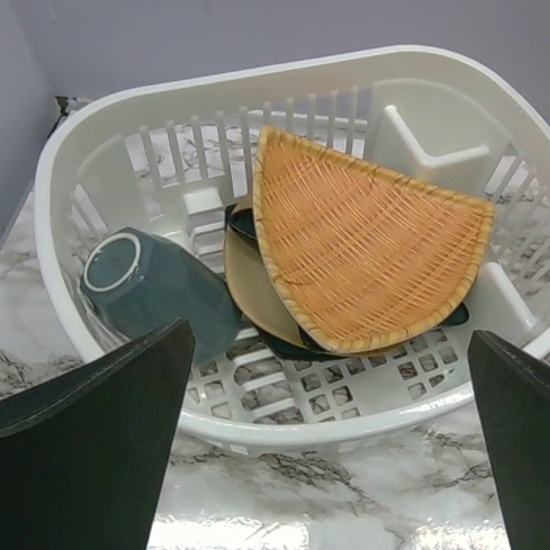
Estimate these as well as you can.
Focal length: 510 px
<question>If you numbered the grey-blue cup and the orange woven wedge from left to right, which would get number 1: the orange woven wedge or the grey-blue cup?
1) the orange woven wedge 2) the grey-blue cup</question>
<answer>2</answer>
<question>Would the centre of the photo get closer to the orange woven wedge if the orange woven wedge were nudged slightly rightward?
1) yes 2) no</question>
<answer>2</answer>
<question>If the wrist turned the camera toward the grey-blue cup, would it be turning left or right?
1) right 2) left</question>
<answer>2</answer>
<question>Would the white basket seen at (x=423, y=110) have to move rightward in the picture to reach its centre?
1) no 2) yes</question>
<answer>1</answer>
